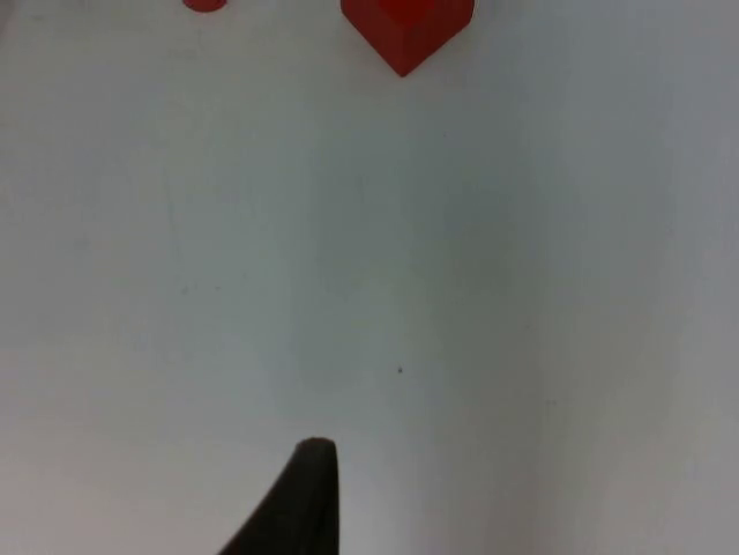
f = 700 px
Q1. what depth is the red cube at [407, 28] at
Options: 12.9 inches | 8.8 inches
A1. 12.9 inches

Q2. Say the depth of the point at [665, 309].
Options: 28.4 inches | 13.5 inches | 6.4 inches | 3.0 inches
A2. 13.5 inches

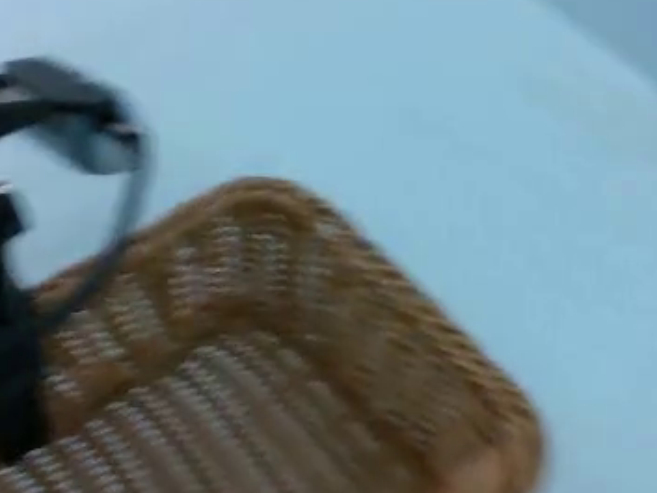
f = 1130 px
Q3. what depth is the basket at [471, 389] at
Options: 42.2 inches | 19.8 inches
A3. 19.8 inches

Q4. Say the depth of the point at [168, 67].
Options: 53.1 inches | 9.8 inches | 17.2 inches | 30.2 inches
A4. 30.2 inches

